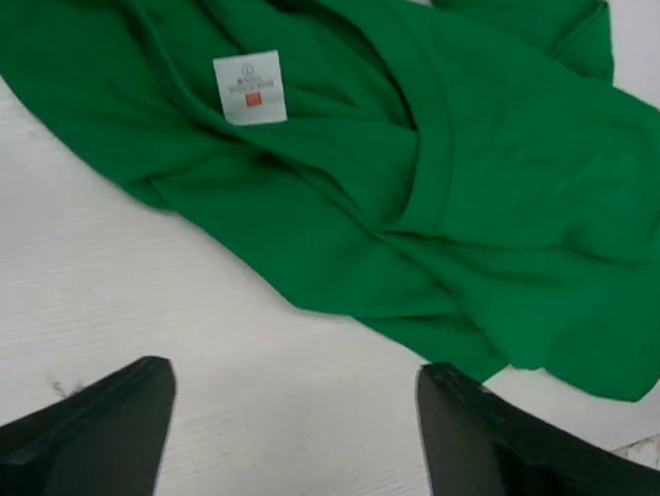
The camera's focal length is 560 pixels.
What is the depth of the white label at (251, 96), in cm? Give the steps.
Real size ≈ 3.1 cm
Edge pixels: (245, 56), (255, 123)
Size in the image = √((255 − 245)² + (123 − 56)²) = 68 px
Distance from the camera = focal length × real size ÷ size in the image = 560 × 3.1 ÷ 68 = 25.5 cm
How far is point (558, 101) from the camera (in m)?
0.271
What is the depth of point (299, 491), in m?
0.332
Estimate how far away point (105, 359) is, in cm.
28.8
